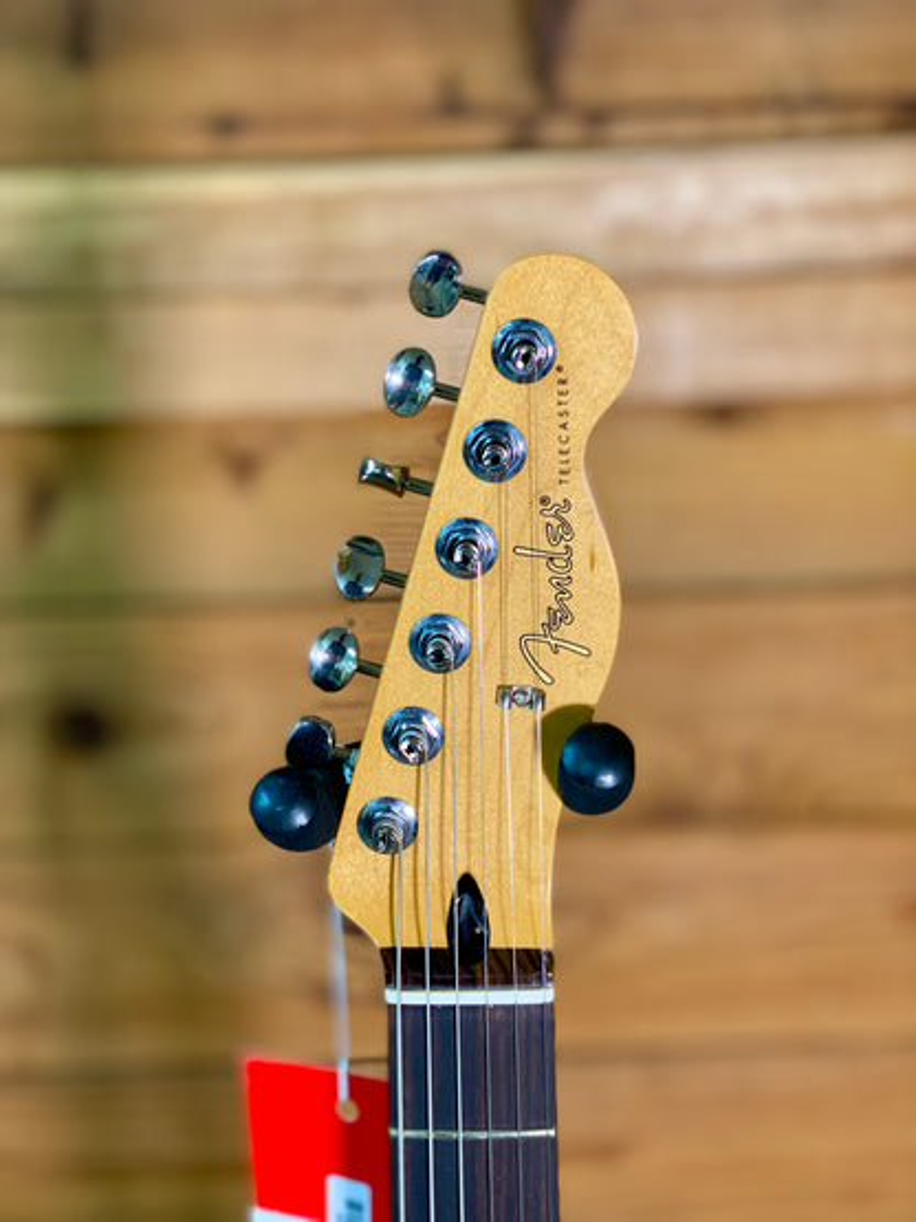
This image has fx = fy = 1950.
the guitar headstock at x=485, y=626 measured length (inches) = 7.0
the fender script logo at x=558, y=586 max extent (inches) = 1.8
the guitar headstock at x=485, y=626 width (real) (inches) = 2.8
